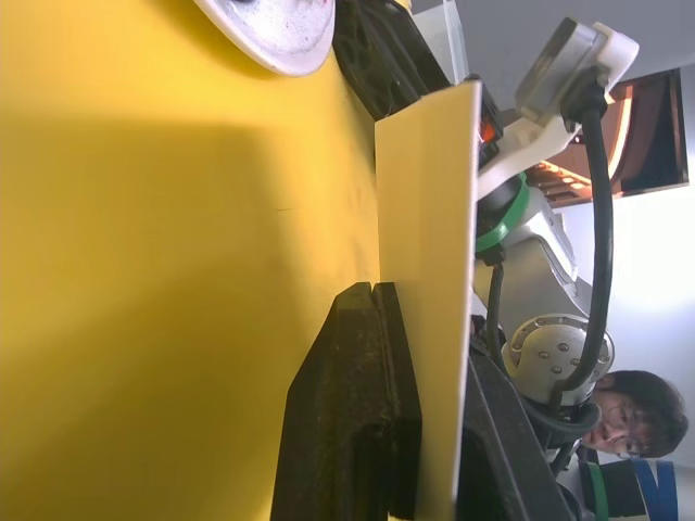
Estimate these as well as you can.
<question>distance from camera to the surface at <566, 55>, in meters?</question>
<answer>0.17 meters from the camera.</answer>
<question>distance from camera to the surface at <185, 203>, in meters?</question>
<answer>0.09 meters from the camera.</answer>
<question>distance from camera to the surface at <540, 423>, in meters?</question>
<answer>0.23 meters from the camera.</answer>
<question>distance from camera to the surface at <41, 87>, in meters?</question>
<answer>0.06 meters from the camera.</answer>
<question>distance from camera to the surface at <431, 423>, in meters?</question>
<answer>0.06 meters from the camera.</answer>
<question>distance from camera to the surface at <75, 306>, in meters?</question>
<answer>0.06 meters from the camera.</answer>
